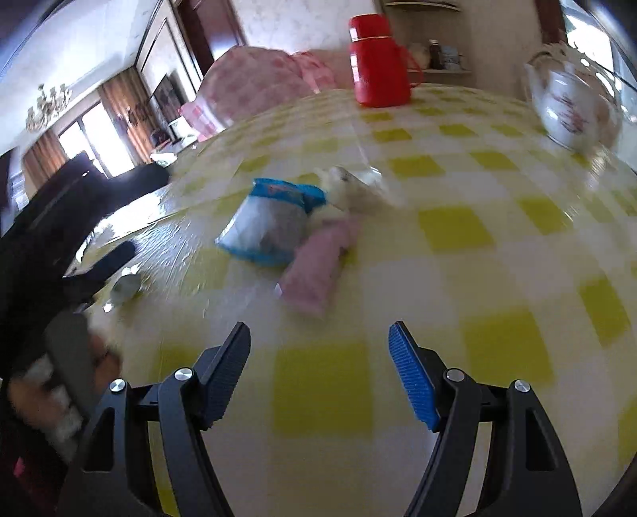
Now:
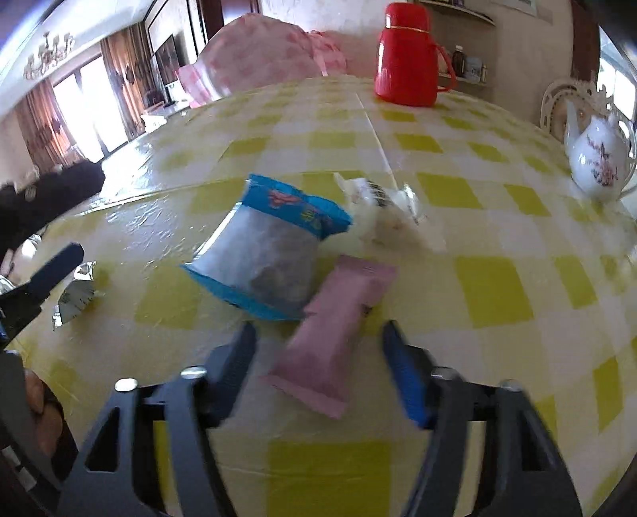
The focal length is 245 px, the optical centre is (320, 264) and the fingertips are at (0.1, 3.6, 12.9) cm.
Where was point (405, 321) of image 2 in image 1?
[375, 258]
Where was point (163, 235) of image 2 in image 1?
[194, 236]
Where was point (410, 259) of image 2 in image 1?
[379, 218]
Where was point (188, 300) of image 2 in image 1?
[219, 269]
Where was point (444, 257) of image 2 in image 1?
[407, 213]
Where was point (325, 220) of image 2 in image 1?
[307, 197]
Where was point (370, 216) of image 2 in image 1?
[339, 189]
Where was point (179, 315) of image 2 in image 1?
[212, 281]
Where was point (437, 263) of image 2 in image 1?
[402, 218]
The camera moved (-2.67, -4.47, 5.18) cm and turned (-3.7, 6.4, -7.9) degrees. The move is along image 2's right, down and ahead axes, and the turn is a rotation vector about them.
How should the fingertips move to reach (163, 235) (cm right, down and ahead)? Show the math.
Match in image 1: (194, 236)
Lens distortion: large, but it mostly cancels out here
Without the rotation = (194, 236) rotated by (3.7, -6.4, 7.9) degrees = (162, 197)
Parallax in y = 197 − 235 = -38 px
Pixels from centre = 197 − 264 = -67 px
Depth = (focal length × move down − pixels from centre × move ahead) ÷ parallax = (245 × (-4.47) − (-67) × 5.18) ÷ (-38) = (-1095.15 − (-347.06)) ÷ (-38) = -748.09 ÷ (-38) = 19.7 cm
Right of the camera ≈ -15.0 cm
Down from the camera ≈ -2.8 cm
Offset = (right, down, depth) − fingertips = (-15.0, -2.8, 19.7) − (0.1, 3.6, 12.9) = (-15.1, -6.4, 6.8) cm
Would closing now pinch that exact spot? no
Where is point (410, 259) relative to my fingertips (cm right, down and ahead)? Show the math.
Match in image 1: (379, 218)
Lens distortion: small
Without the rotation = (379, 218) rotated by (3.7, -6.4, 7.9) degrees = (358, 209)
Parallax in x = 358 − 410 = -52 px
Pixels from centre = 358 − 320 = 38 px
Depth = (focal length × move right − pixels from centre × move ahead) ÷ parallax = (245 × (-2.67) − 38 × 5.18) ÷ (-52) = (-654.15 − 196.84) ÷ (-52) = -850.99 ÷ (-52) = 16.4 cm
Right of the camera ≈ 6.3 cm
Down from the camera ≈ -0.4 cm
Offset = (right, down, depth) − fingertips = (6.3, -0.4, 16.4) − (0.1, 3.6, 12.9) = (6.2, -4.0, 3.5) cm
Would closing now pinch that exact spot? no
